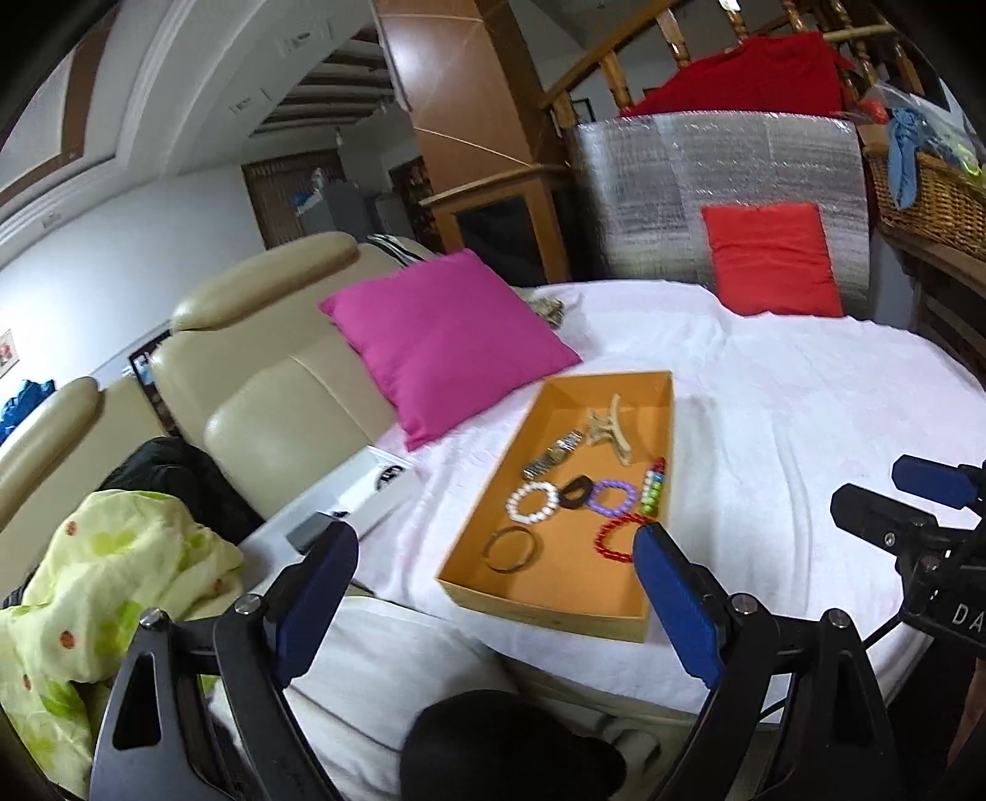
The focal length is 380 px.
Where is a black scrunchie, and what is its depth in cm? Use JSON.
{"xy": [573, 496], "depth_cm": 44.1}
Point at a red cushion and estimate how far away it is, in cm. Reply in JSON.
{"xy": [771, 260], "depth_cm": 77.6}
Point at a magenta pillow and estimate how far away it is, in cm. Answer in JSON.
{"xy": [447, 340], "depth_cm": 66.2}
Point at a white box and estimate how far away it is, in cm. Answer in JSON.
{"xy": [350, 490], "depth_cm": 60.2}
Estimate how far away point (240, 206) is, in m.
3.14
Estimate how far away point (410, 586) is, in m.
0.44
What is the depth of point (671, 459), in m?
0.40
